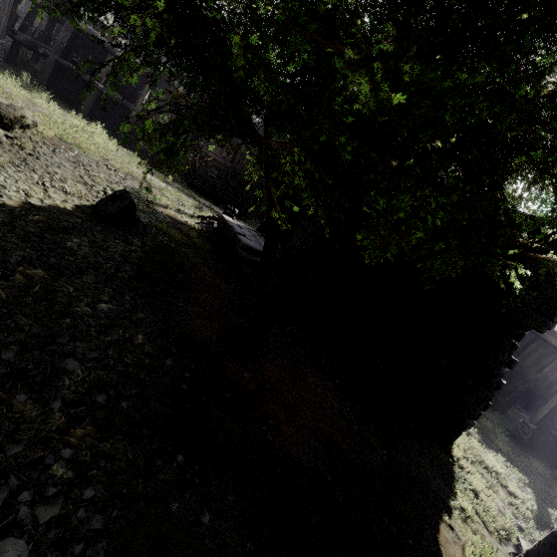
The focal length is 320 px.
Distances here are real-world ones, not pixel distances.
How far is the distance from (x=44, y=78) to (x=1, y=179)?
15.1m

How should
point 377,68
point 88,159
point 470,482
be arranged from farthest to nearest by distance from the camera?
1. point 88,159
2. point 470,482
3. point 377,68

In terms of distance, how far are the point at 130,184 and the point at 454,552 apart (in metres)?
15.2

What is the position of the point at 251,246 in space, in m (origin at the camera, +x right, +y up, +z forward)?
(-1.11, 1.28, 12.71)

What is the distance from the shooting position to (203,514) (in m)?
3.95

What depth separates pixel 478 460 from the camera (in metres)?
12.1

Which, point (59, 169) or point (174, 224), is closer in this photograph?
point (59, 169)

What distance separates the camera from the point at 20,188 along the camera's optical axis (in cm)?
758

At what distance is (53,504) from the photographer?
10.3 feet

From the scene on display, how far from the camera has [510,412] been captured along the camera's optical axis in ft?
69.6

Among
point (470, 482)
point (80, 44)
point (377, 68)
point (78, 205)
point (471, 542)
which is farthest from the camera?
point (80, 44)

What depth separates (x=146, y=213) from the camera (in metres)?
11.6

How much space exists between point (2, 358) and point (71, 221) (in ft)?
15.4

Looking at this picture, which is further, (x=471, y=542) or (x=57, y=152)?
(x=57, y=152)

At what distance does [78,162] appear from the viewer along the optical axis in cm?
1144

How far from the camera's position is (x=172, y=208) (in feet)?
47.0

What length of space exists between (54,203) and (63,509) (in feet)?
24.0

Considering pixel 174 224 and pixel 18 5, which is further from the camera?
pixel 18 5

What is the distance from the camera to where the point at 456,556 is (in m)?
6.28

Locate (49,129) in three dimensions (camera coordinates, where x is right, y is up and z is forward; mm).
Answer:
(-8972, 5838, 12309)

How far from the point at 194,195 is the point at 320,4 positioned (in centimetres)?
1768

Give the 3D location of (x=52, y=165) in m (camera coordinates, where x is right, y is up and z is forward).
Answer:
(-7.04, 3.50, 9.77)

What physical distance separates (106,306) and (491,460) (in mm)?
14888
